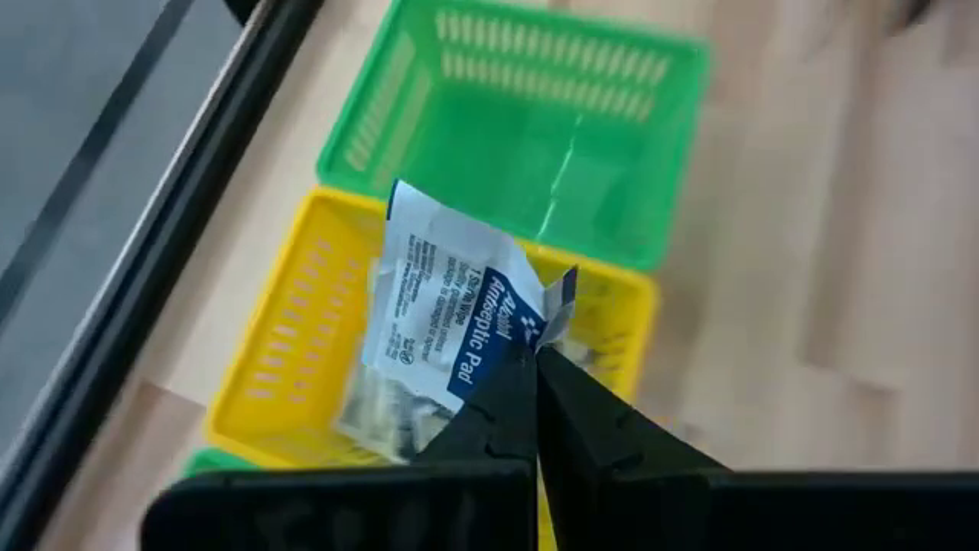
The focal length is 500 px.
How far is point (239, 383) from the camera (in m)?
0.201
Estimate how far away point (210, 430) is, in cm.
19.0
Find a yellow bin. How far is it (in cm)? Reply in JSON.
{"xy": [273, 412], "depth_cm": 22.0}
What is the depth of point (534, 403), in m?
0.078
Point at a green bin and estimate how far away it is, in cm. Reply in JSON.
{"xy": [522, 106], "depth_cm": 28.1}
